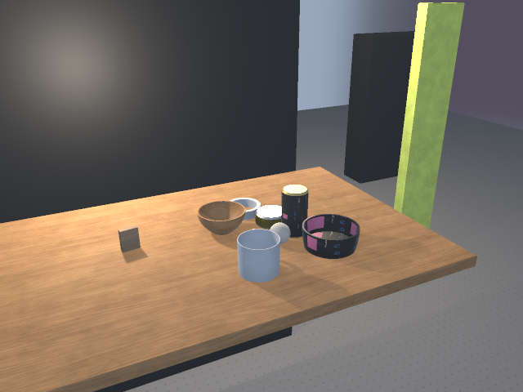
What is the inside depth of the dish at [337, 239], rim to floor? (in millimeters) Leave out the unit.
46
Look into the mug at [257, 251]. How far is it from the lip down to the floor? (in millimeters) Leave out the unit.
77
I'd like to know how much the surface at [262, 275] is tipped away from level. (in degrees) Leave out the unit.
89
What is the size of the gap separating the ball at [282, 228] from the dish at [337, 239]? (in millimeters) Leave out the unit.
29
